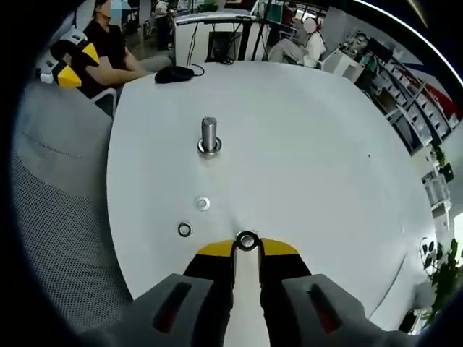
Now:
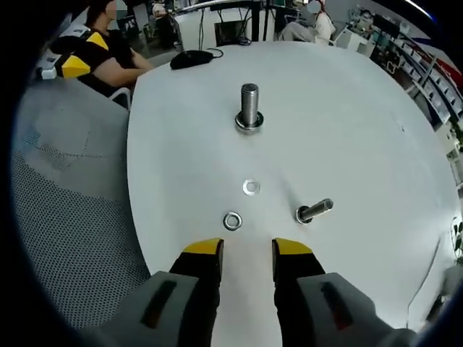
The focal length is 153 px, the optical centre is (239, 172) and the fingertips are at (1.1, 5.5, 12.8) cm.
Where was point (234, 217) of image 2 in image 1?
[187, 226]
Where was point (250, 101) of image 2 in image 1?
[209, 132]
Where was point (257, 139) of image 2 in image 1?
[214, 163]
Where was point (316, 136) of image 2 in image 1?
[269, 163]
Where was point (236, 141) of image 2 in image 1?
[195, 163]
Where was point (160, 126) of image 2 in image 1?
[137, 140]
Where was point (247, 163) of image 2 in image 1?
[203, 184]
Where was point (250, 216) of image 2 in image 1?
[200, 226]
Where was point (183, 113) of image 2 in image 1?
[157, 130]
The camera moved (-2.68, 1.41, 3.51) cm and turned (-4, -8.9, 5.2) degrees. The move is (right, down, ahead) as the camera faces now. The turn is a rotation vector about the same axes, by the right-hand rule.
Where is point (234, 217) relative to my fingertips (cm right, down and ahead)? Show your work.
In image 1: (187, 226)
Lens distortion: too large to triangulate
Depth ≈ 15.5 cm
Right of the camera = (x − centre x) × depth / focal length = (234 − 239) × 15.5 / 153 = -0.5 cm
Down from the camera = (y − centre y) × depth / focal length = (217 − 172) × 15.5 / 153 = 4.6 cm
Offset = (right, down, depth) − fingertips = (-0.5, 4.6, 15.5) − (1.1, 5.5, 12.8) = (-1.6, -0.9, 2.7) cm
Would closing now pinch that exact spot? no
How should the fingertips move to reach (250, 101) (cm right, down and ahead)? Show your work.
In image 1: (209, 132)
Lens distortion: too large to triangulate
Depth ≈ 15.2 cm
Right of the camera ≈ 1.2 cm
Down from the camera ≈ -7.7 cm
Offset = (right, down, depth) − fingertips = (1.2, -7.7, 15.2) − (1.1, 5.5, 12.8) = (0.1, -13.2, 2.4) cm
Would closing now pinch that exact spot? no
